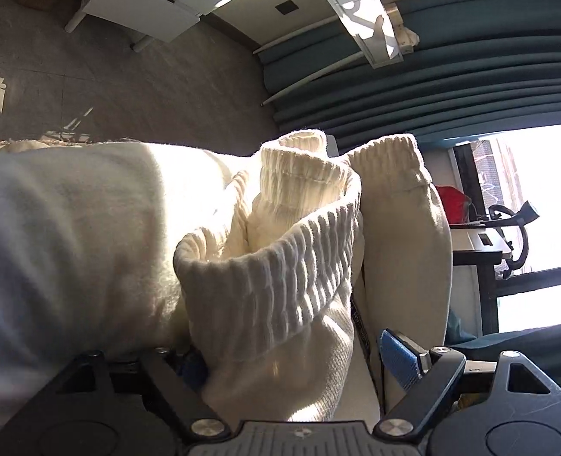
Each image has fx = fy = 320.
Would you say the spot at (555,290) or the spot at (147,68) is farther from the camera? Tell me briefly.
The spot at (555,290).
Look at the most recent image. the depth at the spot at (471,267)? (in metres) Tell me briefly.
It's 1.39 metres away.
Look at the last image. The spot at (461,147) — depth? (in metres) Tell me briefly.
Around 1.42 metres.
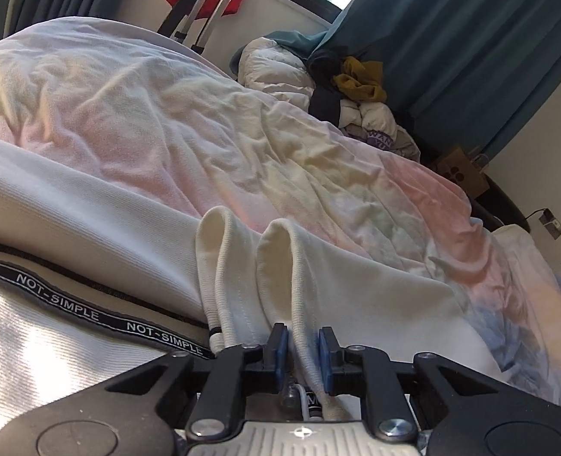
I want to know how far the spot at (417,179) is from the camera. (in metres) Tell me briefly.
Estimated at 0.58 metres.
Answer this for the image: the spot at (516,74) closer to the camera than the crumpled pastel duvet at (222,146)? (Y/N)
N
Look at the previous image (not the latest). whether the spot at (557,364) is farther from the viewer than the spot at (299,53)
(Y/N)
N
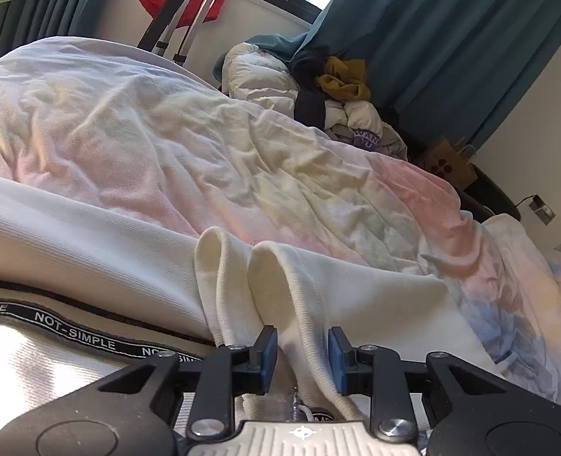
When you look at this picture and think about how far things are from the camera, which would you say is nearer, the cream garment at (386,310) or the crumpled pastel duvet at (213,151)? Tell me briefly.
The cream garment is in front.
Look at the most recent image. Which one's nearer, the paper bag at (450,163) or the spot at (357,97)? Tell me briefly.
The spot at (357,97).
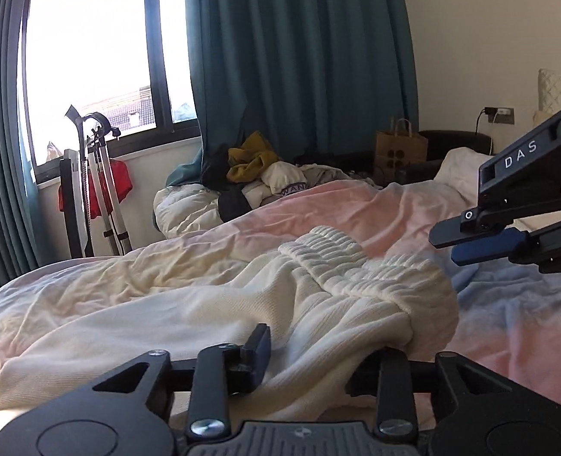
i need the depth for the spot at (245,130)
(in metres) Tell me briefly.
Roughly 1.58 metres.
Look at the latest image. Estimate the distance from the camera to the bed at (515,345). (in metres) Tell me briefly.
Estimated at 0.23 metres.
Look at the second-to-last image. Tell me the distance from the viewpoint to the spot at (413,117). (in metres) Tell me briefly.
Somewhere near 1.67 metres.
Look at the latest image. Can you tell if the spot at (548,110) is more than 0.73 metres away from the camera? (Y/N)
Y
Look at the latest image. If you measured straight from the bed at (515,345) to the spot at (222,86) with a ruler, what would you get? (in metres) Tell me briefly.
About 1.56 metres.
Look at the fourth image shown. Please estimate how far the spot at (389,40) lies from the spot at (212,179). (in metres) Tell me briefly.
My estimate is 1.45 metres.
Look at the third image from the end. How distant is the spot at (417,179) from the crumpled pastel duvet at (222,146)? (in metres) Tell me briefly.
0.40 metres or so.
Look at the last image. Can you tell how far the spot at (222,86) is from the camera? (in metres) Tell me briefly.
1.47 metres or so.
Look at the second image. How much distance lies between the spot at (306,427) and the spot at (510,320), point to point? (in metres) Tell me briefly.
Straight line: 0.61 metres.
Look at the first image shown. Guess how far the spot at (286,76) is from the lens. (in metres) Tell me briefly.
1.65 metres or so.
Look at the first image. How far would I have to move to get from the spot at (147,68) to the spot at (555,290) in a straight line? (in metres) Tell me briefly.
Estimated: 2.18 metres.
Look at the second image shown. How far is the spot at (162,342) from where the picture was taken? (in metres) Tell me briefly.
0.13 metres, roughly.
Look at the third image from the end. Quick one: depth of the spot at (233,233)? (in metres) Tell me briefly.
Maybe 0.18 metres.
